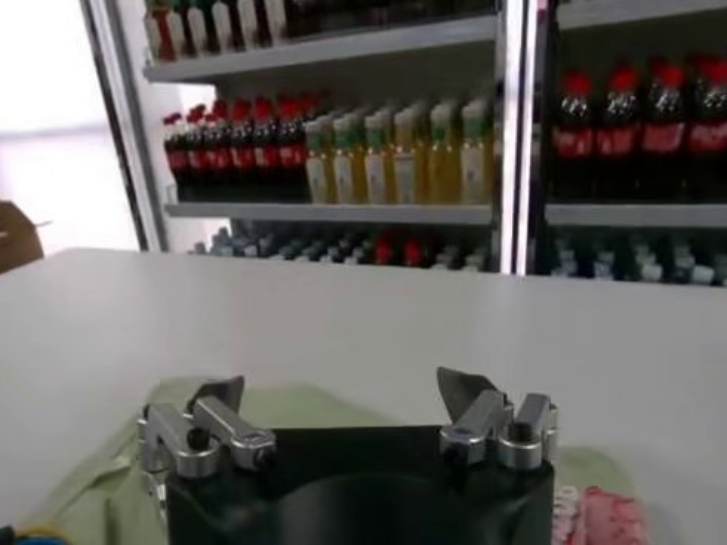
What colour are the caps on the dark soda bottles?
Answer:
Red
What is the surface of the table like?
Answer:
The table looks plain and smooth, with no pattern.
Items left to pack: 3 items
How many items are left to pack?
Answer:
There are 3 items left to pack.
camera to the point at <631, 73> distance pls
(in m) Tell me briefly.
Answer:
Around 0.919 m.
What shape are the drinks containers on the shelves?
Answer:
They are tall and roughly cylindrical, narrowing towards the top.
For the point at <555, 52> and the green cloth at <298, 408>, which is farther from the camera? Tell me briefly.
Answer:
The point at <555, 52> is farther.
